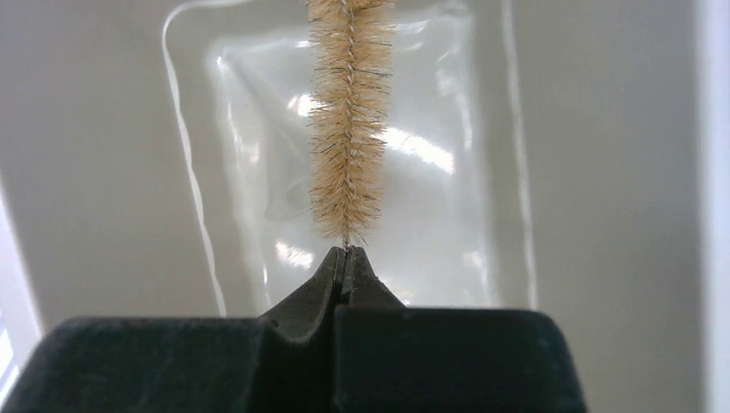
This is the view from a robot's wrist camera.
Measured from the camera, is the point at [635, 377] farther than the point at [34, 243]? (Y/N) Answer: Y
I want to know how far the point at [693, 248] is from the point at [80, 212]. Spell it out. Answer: Eight inches
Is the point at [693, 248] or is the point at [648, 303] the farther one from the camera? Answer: The point at [648, 303]
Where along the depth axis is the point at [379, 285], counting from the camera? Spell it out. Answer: Four inches
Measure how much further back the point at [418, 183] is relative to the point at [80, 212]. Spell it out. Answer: Five inches
